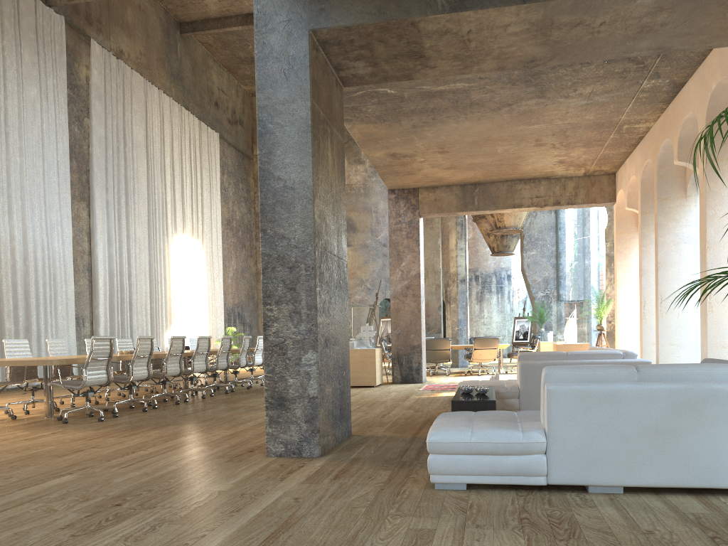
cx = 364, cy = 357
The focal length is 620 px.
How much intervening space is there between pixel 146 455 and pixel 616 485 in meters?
3.58

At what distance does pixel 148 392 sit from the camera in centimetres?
1187

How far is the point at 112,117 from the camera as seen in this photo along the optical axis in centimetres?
1658

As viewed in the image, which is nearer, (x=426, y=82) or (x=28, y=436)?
(x=28, y=436)

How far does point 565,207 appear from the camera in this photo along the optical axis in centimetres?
1186

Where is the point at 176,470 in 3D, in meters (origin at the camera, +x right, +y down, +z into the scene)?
(-1.34, 0.81, 4.48)

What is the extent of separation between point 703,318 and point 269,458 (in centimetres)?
515

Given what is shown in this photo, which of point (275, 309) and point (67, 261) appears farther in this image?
point (67, 261)

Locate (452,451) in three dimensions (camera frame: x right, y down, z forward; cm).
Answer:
(52, 55, 367)

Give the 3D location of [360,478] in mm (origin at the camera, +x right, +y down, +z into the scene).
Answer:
(-21, 789, 4085)

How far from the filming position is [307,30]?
15.6 feet

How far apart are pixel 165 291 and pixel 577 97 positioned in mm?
14417

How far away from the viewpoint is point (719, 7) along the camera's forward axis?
4.55 m

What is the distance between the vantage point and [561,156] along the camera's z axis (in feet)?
33.9

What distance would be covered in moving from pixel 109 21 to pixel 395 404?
14.8m

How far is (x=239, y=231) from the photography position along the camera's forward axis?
25528mm

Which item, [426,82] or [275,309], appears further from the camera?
[426,82]

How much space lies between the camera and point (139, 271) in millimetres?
17821

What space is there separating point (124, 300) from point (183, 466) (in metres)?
13.5

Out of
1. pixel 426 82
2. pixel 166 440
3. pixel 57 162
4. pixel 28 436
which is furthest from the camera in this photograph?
pixel 57 162

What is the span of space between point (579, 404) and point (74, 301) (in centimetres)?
1419

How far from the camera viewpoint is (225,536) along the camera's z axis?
292 cm

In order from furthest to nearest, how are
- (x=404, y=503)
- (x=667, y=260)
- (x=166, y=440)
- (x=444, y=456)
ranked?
(x=667, y=260), (x=166, y=440), (x=444, y=456), (x=404, y=503)
